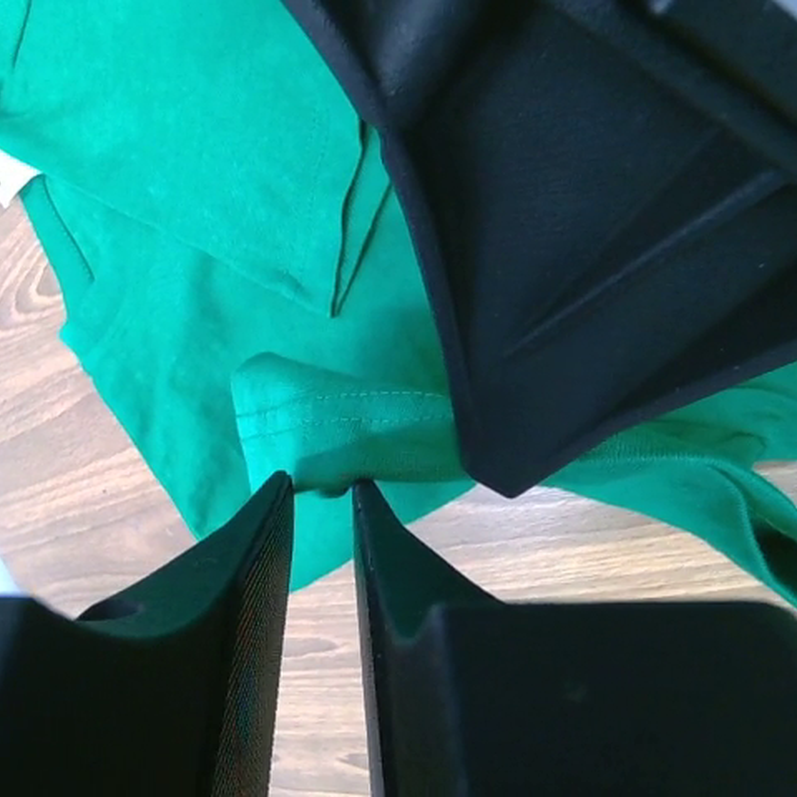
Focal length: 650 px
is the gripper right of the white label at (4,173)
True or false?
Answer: true
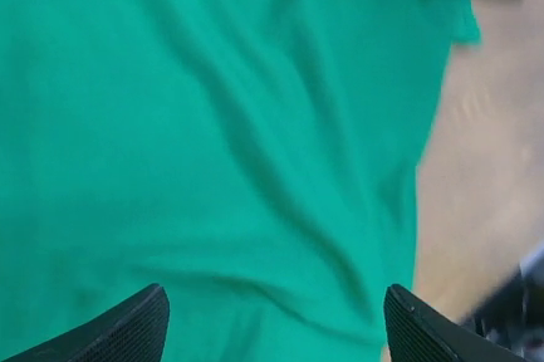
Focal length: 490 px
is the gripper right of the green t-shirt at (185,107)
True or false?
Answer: true
